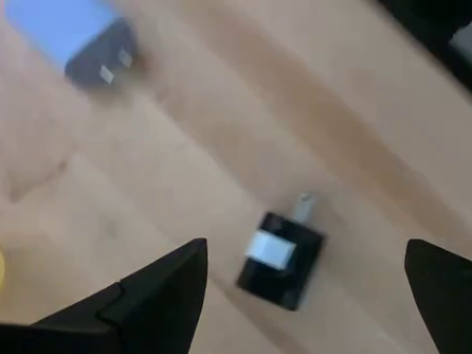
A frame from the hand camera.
> Moving the white charger block at x=76, y=30 toward the metal prong at x=304, y=206: is that a move to the left or to the right in this view? Format: JSON
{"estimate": "right"}
> up or down in the image to move the gripper toward the white charger block at x=76, y=30? Format: JSON
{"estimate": "up"}
> If the robot picked up the metal prong at x=304, y=206 and carried it over to the white charger block at x=76, y=30, would it move up or down in the image? Format: JSON
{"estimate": "up"}
> In the direction the gripper is pointing, would moving 5 cm take the fingertips beyond the white charger block at x=76, y=30? Format: JSON
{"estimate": false}
